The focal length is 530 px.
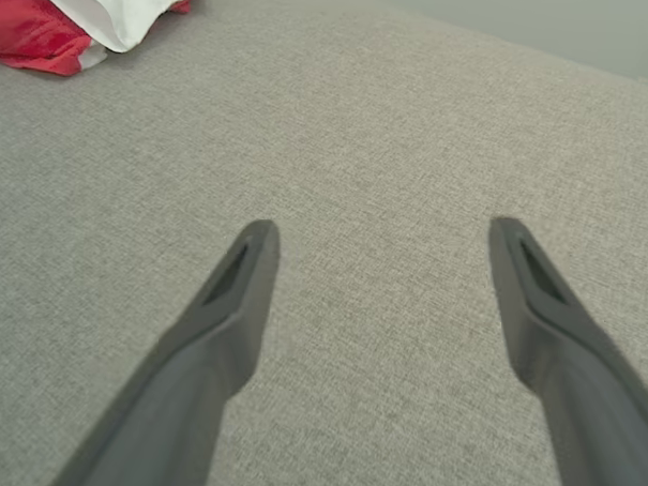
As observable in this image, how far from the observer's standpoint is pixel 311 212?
0.864 feet

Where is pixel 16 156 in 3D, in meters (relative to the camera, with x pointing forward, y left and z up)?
(0.299, 0.169, 0.048)

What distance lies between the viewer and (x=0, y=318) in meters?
0.236

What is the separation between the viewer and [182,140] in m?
0.303

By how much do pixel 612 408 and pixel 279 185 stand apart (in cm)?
22.3

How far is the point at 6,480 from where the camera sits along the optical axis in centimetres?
20.0

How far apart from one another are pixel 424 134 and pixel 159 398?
0.862 feet

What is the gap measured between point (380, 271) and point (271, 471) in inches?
3.62

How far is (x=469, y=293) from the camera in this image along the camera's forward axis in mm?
229

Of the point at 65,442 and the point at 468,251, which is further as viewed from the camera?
the point at 468,251

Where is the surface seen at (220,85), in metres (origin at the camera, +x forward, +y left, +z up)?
(0.343, 0.068, 0.103)

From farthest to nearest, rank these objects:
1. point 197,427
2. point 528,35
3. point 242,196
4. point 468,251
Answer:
point 528,35 > point 242,196 > point 468,251 > point 197,427

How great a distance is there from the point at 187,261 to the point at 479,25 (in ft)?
2.092

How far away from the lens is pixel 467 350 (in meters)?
0.212

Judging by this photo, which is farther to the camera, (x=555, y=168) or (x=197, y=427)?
(x=555, y=168)

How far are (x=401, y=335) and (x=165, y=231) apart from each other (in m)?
0.123

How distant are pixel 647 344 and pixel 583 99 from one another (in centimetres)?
20.7

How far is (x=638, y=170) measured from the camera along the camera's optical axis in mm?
288

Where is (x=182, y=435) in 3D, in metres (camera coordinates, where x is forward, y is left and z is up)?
(0.071, 0.018, -0.024)

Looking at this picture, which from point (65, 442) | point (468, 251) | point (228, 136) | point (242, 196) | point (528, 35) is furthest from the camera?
point (528, 35)

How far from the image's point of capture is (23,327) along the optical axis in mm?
233

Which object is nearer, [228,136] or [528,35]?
[228,136]

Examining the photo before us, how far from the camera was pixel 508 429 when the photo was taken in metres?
0.192
